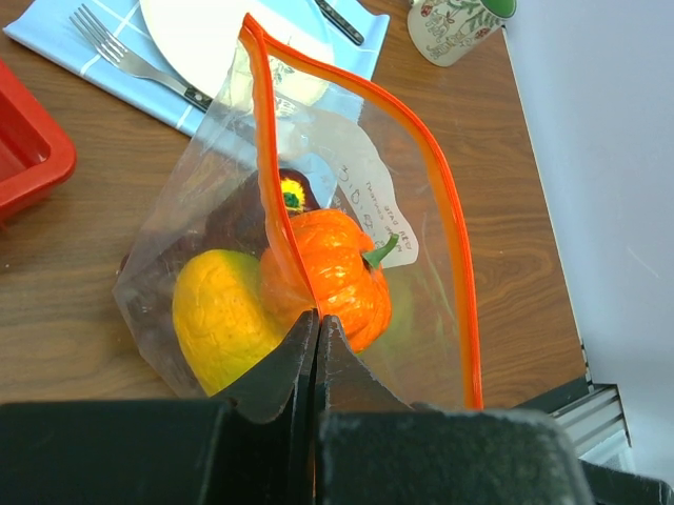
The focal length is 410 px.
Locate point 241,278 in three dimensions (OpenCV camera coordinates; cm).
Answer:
(-5.0, 1.1, 19.9)

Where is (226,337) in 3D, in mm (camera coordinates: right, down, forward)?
(-54, 37, 189)

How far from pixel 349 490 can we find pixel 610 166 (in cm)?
77.9

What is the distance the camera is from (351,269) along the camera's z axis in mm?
193

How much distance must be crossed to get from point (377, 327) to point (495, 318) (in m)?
0.411

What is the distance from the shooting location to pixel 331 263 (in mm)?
190

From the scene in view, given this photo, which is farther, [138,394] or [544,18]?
[544,18]

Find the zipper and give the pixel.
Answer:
[455, 242]

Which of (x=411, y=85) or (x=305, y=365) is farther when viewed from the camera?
(x=411, y=85)

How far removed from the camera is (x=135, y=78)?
1.193 feet

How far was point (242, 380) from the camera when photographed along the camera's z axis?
0.086 meters

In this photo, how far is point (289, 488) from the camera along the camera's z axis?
0.062m

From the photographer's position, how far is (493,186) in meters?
0.619

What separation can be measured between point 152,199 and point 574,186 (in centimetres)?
67.2

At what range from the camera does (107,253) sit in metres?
0.330

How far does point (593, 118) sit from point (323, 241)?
2.224ft

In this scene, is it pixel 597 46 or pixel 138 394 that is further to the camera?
pixel 597 46

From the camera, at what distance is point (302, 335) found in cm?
11.7
